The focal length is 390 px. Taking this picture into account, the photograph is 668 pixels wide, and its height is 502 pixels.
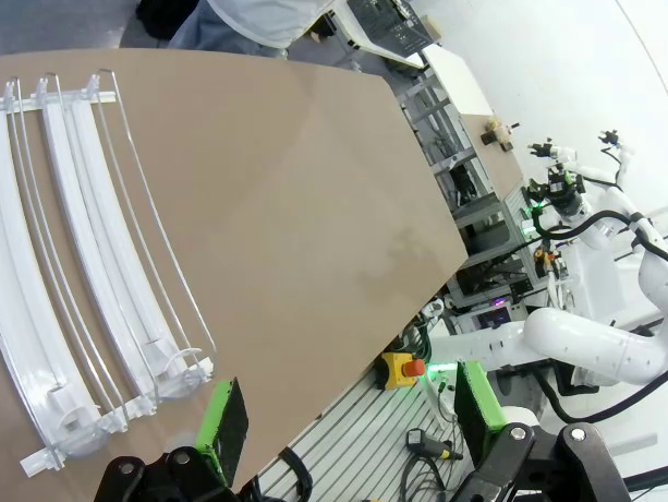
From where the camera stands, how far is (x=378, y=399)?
0.83m

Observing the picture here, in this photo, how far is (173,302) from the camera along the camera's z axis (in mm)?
423

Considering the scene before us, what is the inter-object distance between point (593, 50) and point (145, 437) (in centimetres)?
404.0

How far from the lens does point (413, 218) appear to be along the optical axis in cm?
93.4

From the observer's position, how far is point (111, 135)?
0.42 m

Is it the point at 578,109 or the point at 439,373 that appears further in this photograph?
the point at 578,109

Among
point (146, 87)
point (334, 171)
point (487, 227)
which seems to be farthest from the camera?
point (487, 227)

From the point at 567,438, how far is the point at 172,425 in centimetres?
39.3

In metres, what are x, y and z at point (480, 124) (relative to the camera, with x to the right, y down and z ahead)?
(1.085, -0.951, 2.714)

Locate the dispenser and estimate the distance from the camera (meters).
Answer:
(75, 284), 0.341 meters

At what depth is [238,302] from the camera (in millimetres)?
490

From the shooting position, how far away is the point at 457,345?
978 mm

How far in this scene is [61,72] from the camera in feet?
1.25

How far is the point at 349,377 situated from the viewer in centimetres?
59.2

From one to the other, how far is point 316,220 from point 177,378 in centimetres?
36.0

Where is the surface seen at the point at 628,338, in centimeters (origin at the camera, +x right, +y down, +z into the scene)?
(62.2, 17.7, 65.5)

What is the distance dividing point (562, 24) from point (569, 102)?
0.77 metres

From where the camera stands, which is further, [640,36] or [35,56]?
[640,36]
